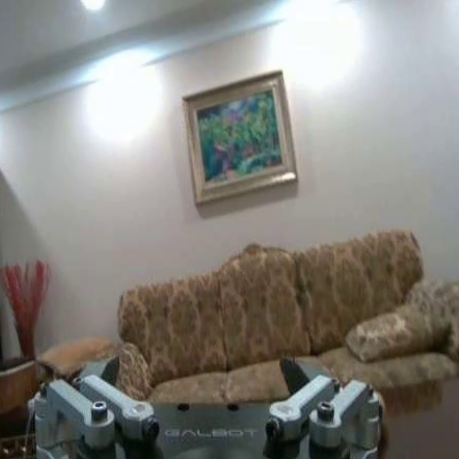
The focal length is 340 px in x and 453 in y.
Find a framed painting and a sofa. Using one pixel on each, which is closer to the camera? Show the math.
Framed painting: at (240, 136), depth ≈ 264.1 cm
Sofa: at (284, 301), depth ≈ 223.1 cm
Compare the depths: 223.1 < 264.1
Closer: sofa
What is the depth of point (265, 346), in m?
2.183
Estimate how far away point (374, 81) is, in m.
2.501
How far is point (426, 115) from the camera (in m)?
2.438
